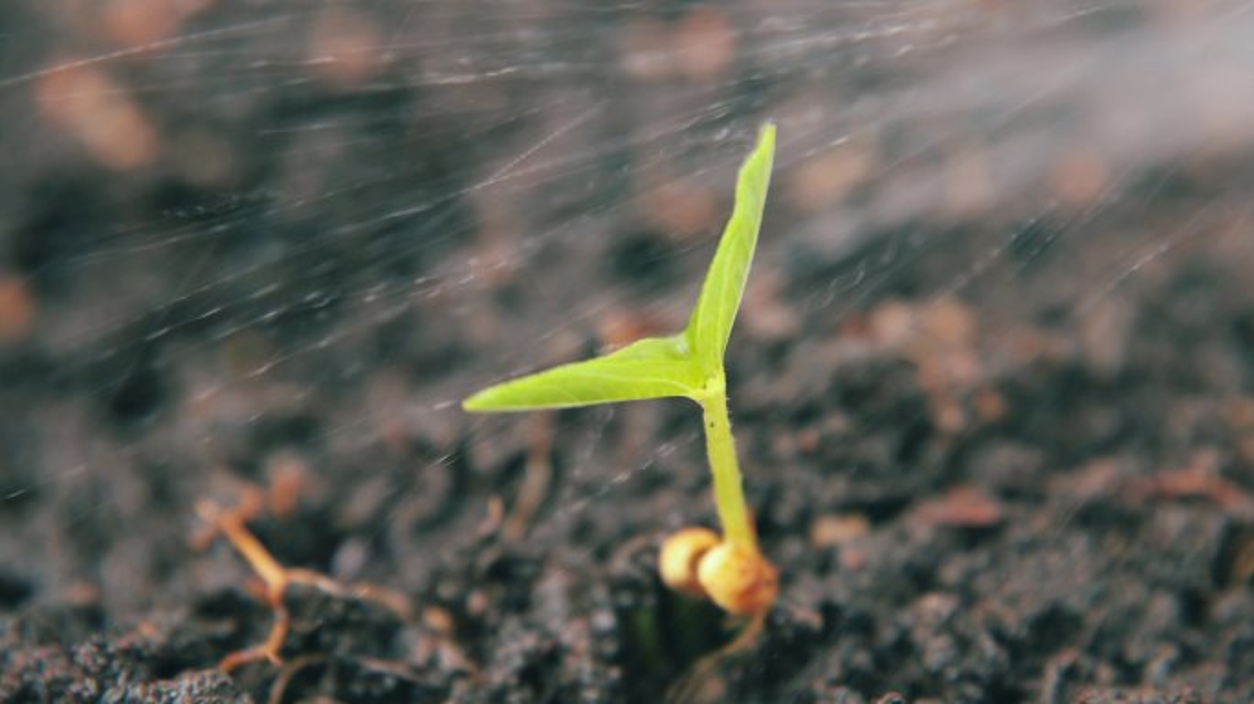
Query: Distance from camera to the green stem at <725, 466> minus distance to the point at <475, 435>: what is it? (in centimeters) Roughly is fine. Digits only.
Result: -6
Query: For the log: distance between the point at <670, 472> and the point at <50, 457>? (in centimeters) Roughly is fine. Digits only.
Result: 9
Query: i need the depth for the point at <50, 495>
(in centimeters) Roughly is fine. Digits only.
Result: 27
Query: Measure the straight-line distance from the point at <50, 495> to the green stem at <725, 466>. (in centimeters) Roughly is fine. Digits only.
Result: 11
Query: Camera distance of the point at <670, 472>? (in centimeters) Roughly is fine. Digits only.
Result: 27
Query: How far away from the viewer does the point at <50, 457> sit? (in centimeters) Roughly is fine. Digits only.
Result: 27
